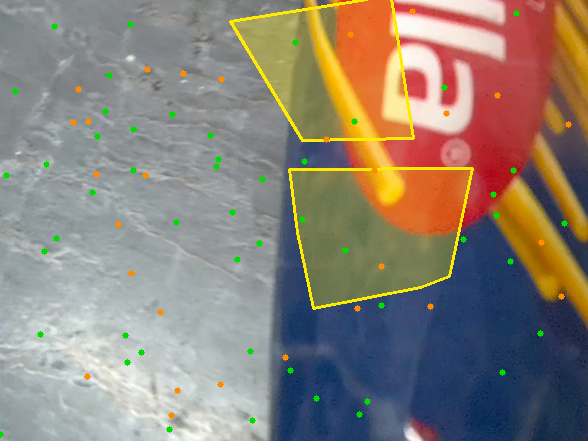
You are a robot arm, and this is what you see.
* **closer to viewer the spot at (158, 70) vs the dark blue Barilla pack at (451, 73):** dark blue Barilla pack at (451, 73)
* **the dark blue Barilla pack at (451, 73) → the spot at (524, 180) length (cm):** 1.6
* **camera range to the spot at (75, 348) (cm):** 19.1
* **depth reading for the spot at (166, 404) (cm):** 18.5
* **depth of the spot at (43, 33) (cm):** 20.0
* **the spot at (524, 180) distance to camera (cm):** 6.1
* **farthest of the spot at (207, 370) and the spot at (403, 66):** spot at (207, 370)
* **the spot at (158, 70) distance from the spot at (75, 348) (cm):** 8.3
